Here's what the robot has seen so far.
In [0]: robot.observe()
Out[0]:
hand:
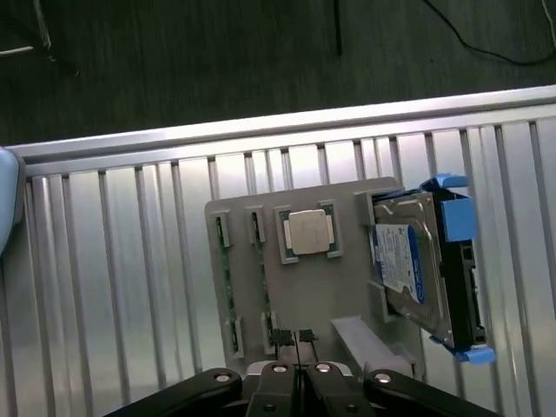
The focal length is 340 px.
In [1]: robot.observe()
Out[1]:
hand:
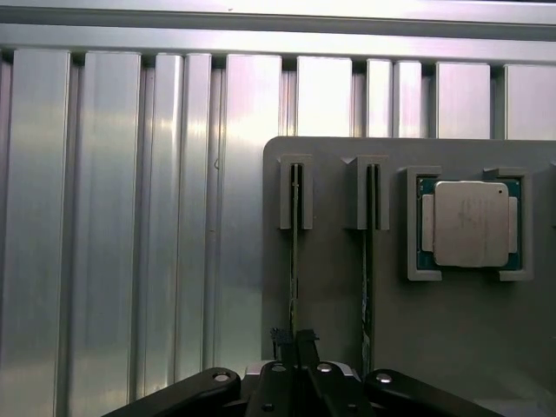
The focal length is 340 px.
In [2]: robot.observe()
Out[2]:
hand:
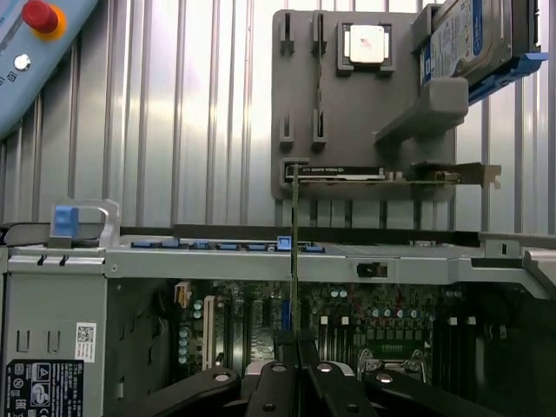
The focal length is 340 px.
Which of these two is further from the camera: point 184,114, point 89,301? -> Measured from the camera, the farther of point 184,114 and point 89,301 is point 184,114.
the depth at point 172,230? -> The camera is separated from point 172,230 by 381mm.
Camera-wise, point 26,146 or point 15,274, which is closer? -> Of point 26,146 and point 15,274, the lower depth value goes to point 15,274.
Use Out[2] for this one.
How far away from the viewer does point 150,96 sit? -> The distance between the lens and point 150,96 is 391mm.
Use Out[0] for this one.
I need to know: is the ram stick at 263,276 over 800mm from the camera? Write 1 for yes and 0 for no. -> 0
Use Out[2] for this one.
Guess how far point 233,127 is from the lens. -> As far as I can tell, point 233,127 is 391mm from the camera.
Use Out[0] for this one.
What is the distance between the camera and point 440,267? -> Point 440,267 sits 216mm from the camera.
